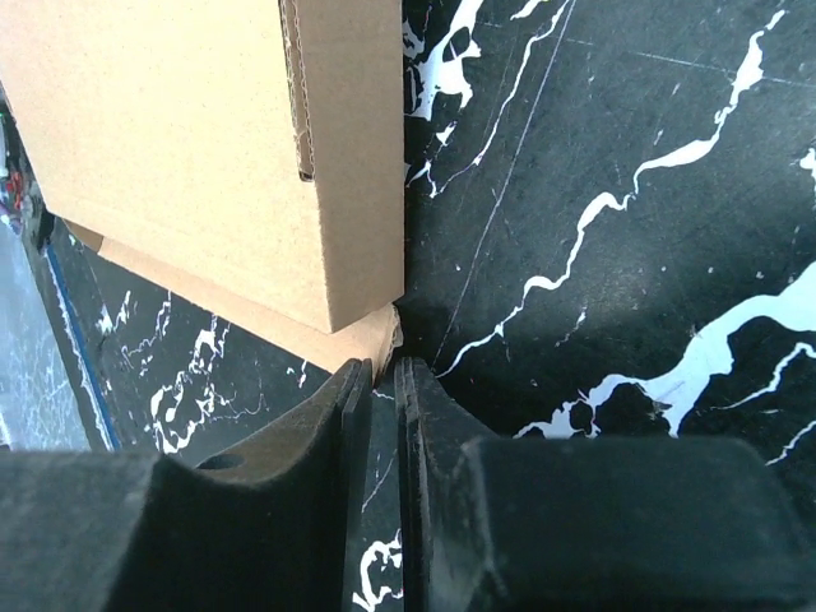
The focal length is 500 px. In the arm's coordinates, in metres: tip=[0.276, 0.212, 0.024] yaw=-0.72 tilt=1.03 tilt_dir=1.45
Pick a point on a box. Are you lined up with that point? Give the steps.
Box: at (219, 137)
Going straight down, the gripper lands at: (393, 364)
Gap right in the picture ≈ -0.024 m
Gap up in the picture ≈ 0.064 m
Picture right, in the arm's axes = (cos(yaw), sin(yaw)) = (cos(-0.72), sin(-0.72)) = (0.752, -0.659)
Picture up, in the arm's axes = (-sin(yaw), cos(yaw)) = (0.659, 0.752)
Move = gap right · picture right + gap up · picture up = -0.024 · (0.752, -0.659) + 0.064 · (0.659, 0.752) = (0.024, 0.064) m
Goal = tip + move = (0.276, 0.212) + (0.024, 0.064) = (0.300, 0.276) m
Length of the move = √(0.024² + 0.064²) = 0.068 m
Lined up (within 0.02 m)? 0.068 ≥ 0.02, so no
